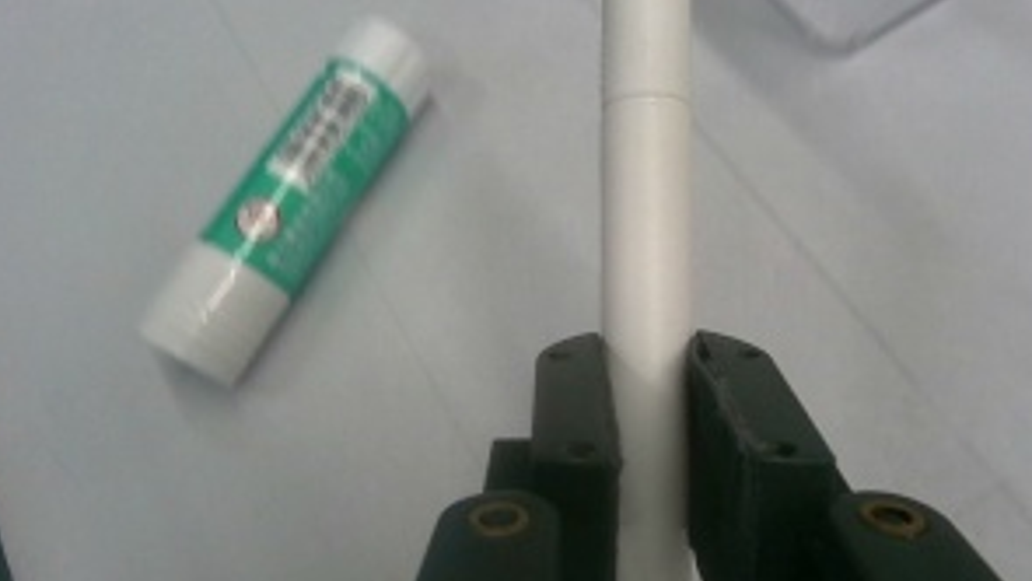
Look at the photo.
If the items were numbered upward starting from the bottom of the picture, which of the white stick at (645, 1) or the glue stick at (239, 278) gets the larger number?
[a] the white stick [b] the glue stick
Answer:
a
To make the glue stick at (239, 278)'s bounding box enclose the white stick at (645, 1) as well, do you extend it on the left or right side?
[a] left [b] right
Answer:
b
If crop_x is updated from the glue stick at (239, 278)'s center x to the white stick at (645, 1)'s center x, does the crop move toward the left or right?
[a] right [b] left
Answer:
a
